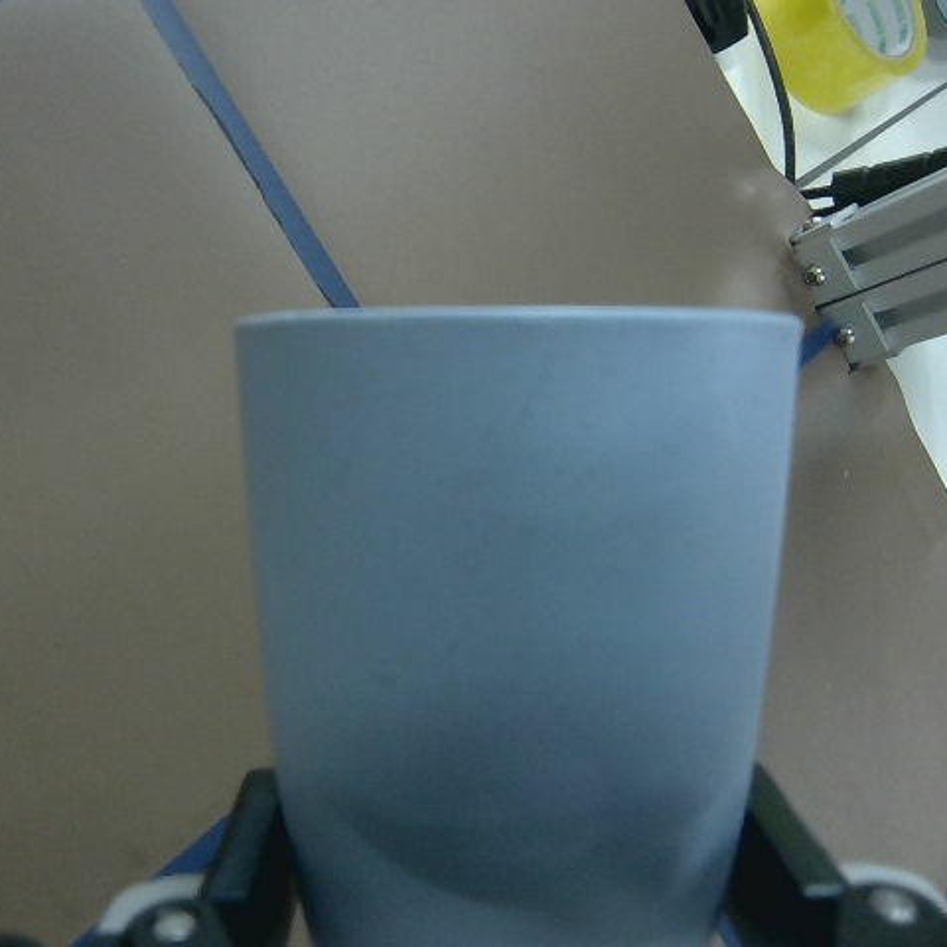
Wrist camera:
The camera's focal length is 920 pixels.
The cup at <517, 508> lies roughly 8.2 cm from the fingertips.
